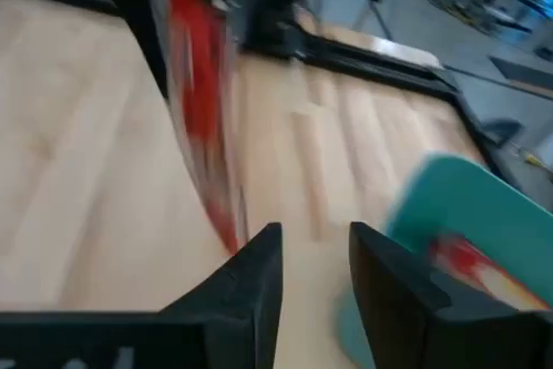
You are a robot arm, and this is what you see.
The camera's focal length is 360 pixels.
Is the red popcorn packet located at (459, 259) sitting left or right of the fingertips?
[a] left [b] right
-> b
How far must I push the gripper forward so the fingertips line up with the red popcorn packet located at (459, 259)?
[a] 9.9 centimetres [b] 16.9 centimetres
-> b
in gripper-cam coordinates, is the red popcorn packet located at (459, 259) an up move or a down move?
[a] down [b] up
-> a
